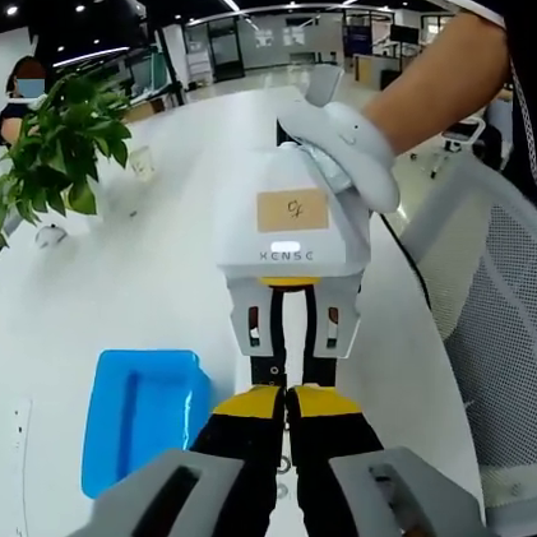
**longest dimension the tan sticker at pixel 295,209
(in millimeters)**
Estimated 25 mm.

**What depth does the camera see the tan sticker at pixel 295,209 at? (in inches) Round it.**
Looks like 4 in.

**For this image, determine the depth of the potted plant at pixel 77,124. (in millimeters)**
Around 325 mm.

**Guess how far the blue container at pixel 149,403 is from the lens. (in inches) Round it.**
The blue container at pixel 149,403 sits about 9 in away.

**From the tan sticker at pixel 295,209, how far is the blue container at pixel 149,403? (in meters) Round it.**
It comes to 0.27 m.

